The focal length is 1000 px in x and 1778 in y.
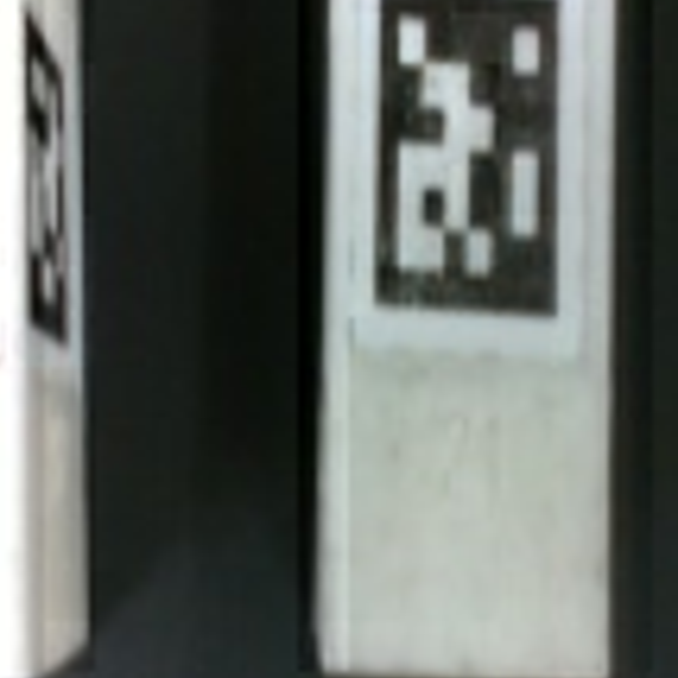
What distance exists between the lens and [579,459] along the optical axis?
10.3cm

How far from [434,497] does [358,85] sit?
2.6 centimetres

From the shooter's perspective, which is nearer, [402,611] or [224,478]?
[402,611]

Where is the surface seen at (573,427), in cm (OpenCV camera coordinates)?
(2.4, 0.5, 10.3)

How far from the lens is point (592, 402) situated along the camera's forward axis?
10.3cm

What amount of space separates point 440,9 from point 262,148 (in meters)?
0.04

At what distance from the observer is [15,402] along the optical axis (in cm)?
10.2

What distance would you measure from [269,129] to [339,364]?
3.8 centimetres

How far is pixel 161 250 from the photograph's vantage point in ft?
0.44

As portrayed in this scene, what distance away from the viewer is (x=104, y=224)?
5.24 inches

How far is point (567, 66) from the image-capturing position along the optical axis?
0.347ft

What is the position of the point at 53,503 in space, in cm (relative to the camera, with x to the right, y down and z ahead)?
(-3.2, 1.0, 11.3)

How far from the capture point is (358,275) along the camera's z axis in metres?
0.10

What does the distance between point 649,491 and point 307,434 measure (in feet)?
0.15

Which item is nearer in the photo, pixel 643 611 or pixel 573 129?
pixel 573 129

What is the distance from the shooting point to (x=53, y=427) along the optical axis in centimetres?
11.5

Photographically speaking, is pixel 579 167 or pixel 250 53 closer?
pixel 579 167

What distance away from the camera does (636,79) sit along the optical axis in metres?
0.14

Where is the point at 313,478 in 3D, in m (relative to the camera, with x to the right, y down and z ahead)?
(-0.003, 0.010, 0.133)

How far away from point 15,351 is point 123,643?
0.04 m

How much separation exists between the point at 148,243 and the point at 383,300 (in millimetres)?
43
